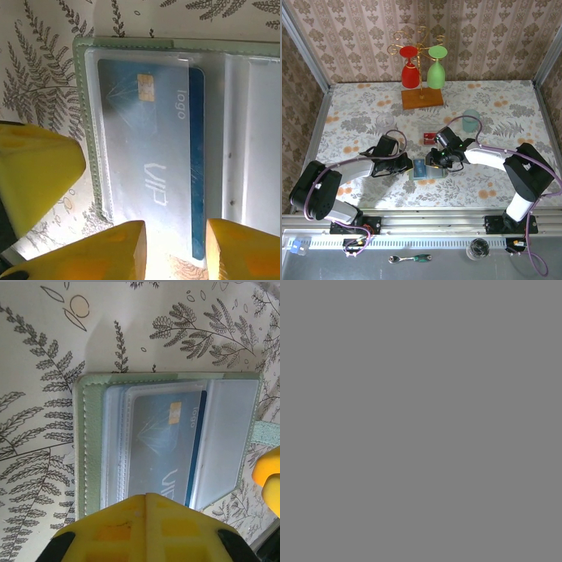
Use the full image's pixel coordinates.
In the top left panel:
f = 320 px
lateral correction for the blue credit card at (x=142, y=163)	left
approach-axis distance from the fingertips to the blue credit card at (x=142, y=163) (cm)	5.1
